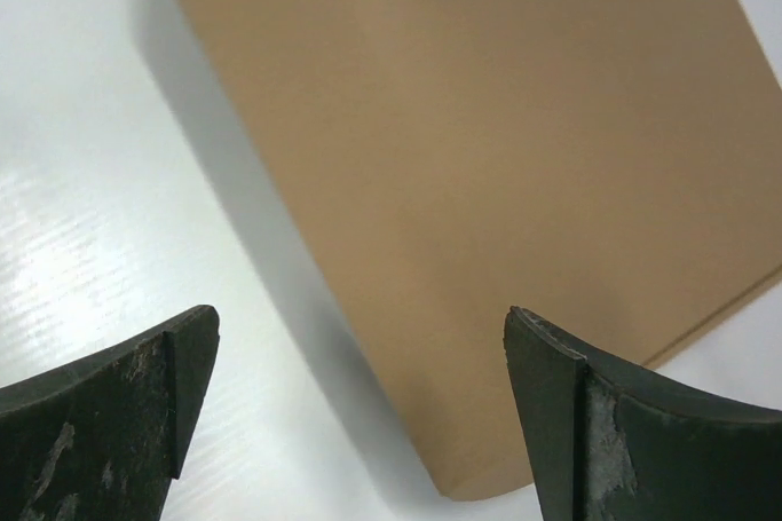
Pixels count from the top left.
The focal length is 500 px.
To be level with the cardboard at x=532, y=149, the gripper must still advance 88 mm.
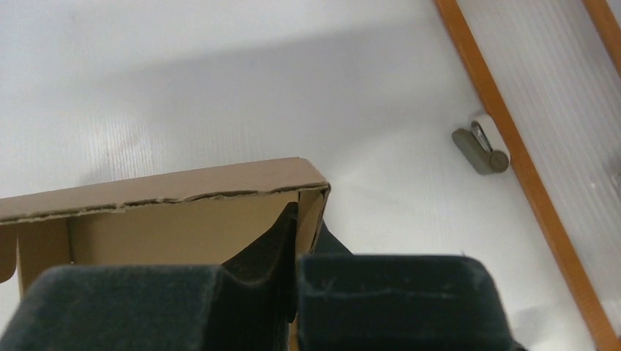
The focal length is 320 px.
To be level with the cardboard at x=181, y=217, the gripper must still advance 98 mm.
